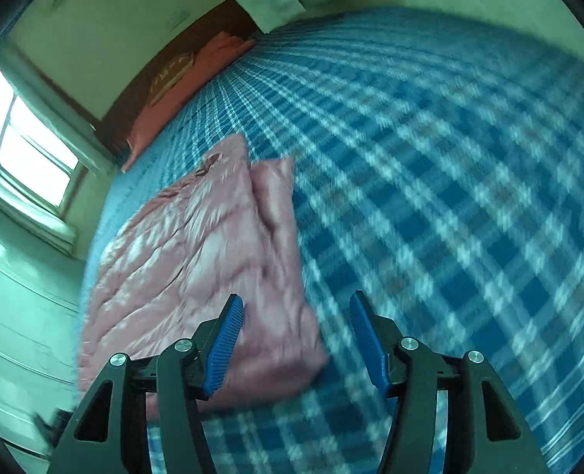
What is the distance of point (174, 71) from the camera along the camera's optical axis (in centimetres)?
89.3

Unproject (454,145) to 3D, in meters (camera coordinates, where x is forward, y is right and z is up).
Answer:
(0.147, 0.129, 0.073)

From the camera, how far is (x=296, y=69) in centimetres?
37.5

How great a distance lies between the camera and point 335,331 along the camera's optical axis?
0.138 metres

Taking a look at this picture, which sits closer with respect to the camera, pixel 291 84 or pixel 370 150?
pixel 370 150

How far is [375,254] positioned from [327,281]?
3.6cm

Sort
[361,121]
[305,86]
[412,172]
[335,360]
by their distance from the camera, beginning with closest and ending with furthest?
[335,360], [412,172], [361,121], [305,86]

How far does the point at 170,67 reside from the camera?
88.8cm

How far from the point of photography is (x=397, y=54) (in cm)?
23.8

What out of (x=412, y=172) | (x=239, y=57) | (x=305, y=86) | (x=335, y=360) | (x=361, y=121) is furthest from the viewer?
(x=239, y=57)

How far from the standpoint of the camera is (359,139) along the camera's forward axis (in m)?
0.203

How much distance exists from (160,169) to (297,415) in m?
0.636

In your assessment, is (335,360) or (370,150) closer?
(335,360)

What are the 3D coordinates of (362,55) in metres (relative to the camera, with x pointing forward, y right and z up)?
(0.281, 0.109, 0.287)

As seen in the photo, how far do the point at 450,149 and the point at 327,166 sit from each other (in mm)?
110

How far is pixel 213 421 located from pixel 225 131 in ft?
1.404

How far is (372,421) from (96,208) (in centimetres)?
220.9

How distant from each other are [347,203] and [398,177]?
0.150ft

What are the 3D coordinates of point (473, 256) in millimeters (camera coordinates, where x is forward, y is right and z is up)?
(113, 109, -11)

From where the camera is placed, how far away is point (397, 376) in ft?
0.193

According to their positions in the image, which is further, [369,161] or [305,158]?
[305,158]

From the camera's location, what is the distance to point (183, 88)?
36.21 inches

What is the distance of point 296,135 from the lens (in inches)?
10.17
